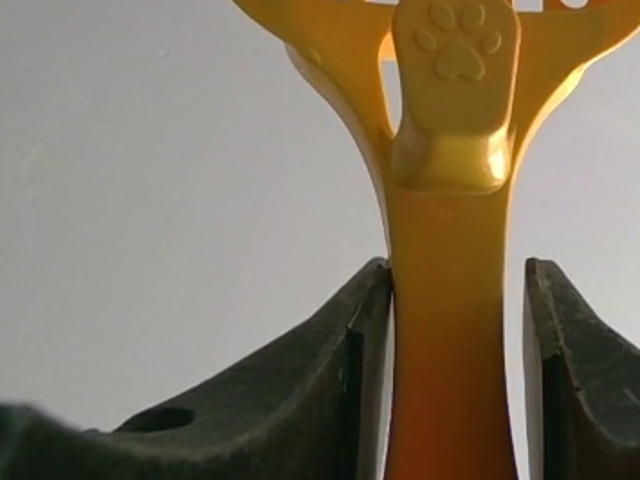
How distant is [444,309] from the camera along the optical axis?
122mm

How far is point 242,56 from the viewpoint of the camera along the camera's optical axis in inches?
22.29

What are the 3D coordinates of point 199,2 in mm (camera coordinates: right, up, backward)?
(-80, 163, -556)

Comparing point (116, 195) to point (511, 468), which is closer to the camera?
point (511, 468)

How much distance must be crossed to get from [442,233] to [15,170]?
48.7 centimetres

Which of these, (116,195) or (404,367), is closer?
(404,367)

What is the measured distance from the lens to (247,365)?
3.85 inches

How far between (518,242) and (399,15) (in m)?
0.504

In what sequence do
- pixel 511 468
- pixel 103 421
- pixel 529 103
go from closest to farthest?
1. pixel 511 468
2. pixel 529 103
3. pixel 103 421

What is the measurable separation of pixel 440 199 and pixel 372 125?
18 mm

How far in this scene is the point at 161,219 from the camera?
581mm

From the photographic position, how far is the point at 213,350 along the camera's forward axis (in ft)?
1.977

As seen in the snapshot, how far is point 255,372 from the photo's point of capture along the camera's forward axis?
0.308 ft

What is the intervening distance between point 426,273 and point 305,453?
5.5 cm

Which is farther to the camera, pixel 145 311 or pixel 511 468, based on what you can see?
pixel 145 311

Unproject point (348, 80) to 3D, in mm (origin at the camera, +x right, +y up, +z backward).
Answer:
(5, 28, -136)

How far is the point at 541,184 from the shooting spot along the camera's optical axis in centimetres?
59.5

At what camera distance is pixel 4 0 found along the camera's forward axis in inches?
21.30

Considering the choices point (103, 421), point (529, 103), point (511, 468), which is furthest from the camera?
point (103, 421)

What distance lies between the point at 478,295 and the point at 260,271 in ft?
1.571

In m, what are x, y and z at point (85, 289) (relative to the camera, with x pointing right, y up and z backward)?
(-0.154, -0.032, -0.582)

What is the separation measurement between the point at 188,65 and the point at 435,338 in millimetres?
475

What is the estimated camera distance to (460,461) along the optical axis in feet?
0.373
